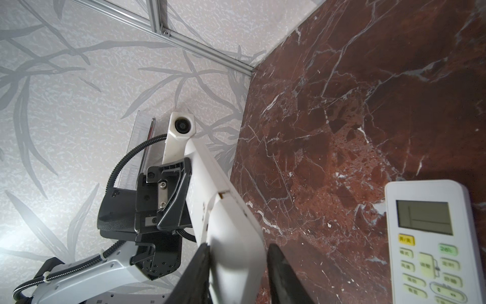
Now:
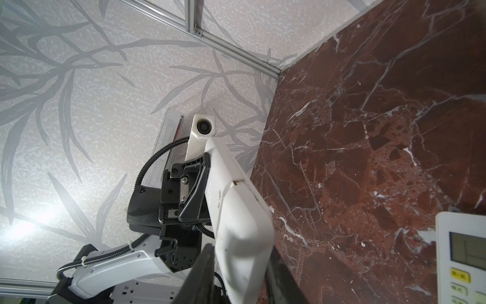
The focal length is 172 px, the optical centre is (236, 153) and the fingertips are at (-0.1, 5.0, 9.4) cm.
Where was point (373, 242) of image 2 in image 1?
[338, 221]
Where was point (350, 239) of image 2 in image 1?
[319, 222]
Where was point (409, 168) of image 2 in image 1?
[363, 146]
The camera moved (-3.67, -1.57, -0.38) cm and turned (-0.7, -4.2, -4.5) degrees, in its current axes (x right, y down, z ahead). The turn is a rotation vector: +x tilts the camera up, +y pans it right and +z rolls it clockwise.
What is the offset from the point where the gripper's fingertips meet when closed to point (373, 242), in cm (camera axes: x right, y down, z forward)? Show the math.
Match in image 1: (338, 221)
Lens distortion: small
Without the rotation = (338, 221) rotated by (0.7, 4.2, 4.5) degrees = (349, 230)
Parallax in x = 349 − 373 = -24 px
Pixels from centre = 349 − 236 = 113 px
Depth = (focal length × move right − pixels from centre × move ahead) ÷ parallax = (172 × (-3.67) − 113 × (-0.38)) ÷ (-24) = (-631.24 − (-42.94)) ÷ (-24) = -588.3 ÷ (-24) = 24.5 cm
Right of the camera ≈ 19.7 cm
Down from the camera ≈ 11.9 cm
Offset = (right, down, depth) − fingertips = (19.7, 11.9, 24.5) − (-0.1, 5.0, 9.4) = (19.8, 6.9, 15.1) cm
Is that point where the fingertips would close? no
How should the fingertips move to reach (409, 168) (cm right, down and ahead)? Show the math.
Match in image 1: (363, 146)
Lens distortion: small
Without the rotation = (363, 146) rotated by (0.7, 4.2, 4.5) degrees = (384, 155)
Parallax in x = 384 − 409 = -25 px
Pixels from centre = 384 − 236 = 148 px
Depth = (focal length × move right − pixels from centre × move ahead) ÷ parallax = (172 × (-3.67) − 148 × (-0.38)) ÷ (-25) = (-631.24 − (-56.24)) ÷ (-25) = -575 ÷ (-25) = 23.0 cm
Right of the camera ≈ 23.3 cm
Down from the camera ≈ 1.9 cm
Offset = (right, down, depth) − fingertips = (23.3, 1.9, 23.0) − (-0.1, 5.0, 9.4) = (23.4, -3.1, 13.6) cm
Is that point where the fingertips would close? no
